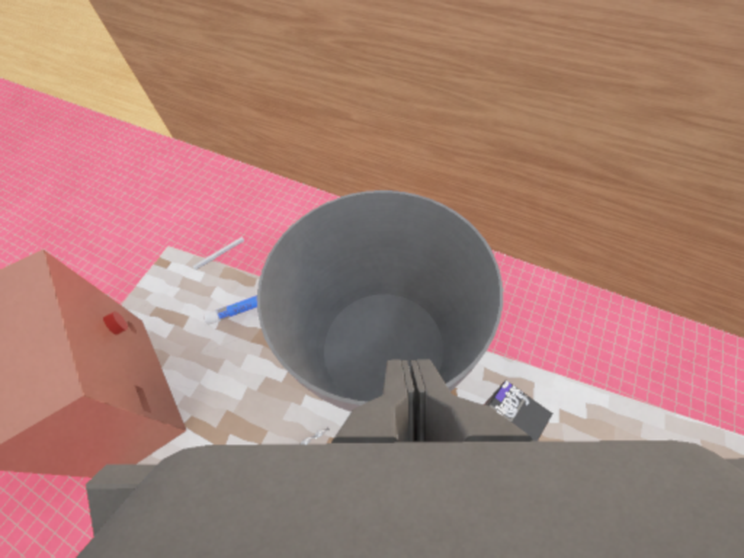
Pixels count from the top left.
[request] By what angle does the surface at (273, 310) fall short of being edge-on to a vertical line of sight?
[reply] 5°.
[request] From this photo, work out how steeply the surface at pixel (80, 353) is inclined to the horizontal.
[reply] 90°.
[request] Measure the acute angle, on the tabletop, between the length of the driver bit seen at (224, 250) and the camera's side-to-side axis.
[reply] 38°.
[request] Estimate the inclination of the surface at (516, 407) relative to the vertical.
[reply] 90°.
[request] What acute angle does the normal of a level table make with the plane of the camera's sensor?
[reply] 59°.
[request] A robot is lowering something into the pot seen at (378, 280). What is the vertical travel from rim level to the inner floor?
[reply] 12 cm.
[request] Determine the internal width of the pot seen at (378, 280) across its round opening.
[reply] 15 cm.
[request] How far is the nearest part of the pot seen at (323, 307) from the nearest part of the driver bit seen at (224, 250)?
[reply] 13 cm.
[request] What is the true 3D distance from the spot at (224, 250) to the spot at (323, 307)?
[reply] 14 cm.
